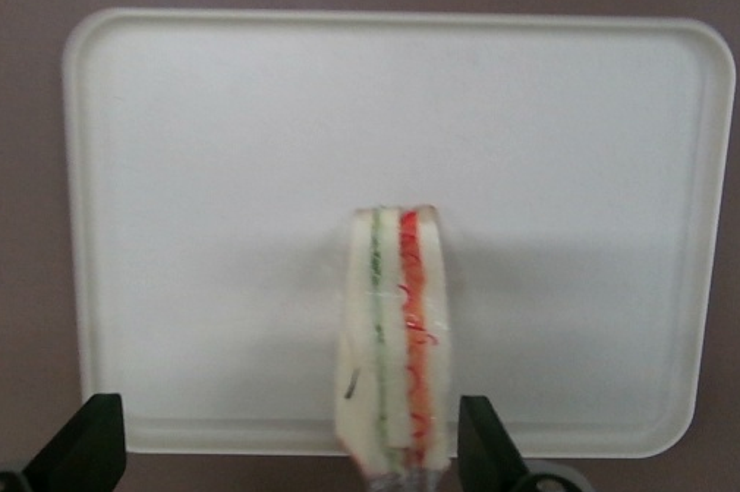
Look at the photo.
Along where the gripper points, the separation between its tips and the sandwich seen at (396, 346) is 105 mm.
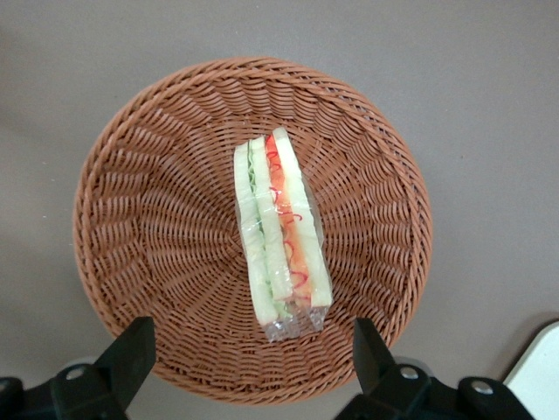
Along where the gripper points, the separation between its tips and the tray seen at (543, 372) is 161 mm.
